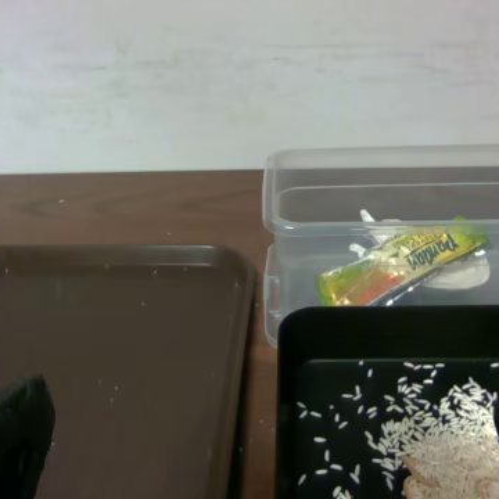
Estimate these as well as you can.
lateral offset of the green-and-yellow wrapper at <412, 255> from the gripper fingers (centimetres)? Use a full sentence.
The off-center distance of the green-and-yellow wrapper at <412, 255> from the gripper centerline is 11.3 centimetres right.

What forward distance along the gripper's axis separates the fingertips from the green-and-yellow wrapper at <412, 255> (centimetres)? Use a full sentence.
Along where the gripper points, the separation between its tips and the green-and-yellow wrapper at <412, 255> is 24.4 centimetres.

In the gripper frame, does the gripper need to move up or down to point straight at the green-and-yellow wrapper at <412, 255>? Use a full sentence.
In the gripper's own frame, the vertical direction toward the green-and-yellow wrapper at <412, 255> is down.

